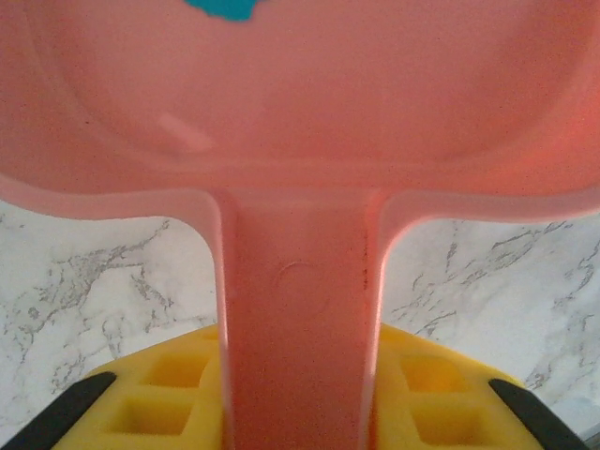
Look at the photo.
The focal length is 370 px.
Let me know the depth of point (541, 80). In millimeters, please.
83 millimeters.
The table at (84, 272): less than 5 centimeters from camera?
No.
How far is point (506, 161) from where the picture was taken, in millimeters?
79 millimeters.
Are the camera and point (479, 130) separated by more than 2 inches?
Yes.
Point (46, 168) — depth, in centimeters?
6.5 centimeters.
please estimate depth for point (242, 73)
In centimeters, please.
8.8 centimeters.
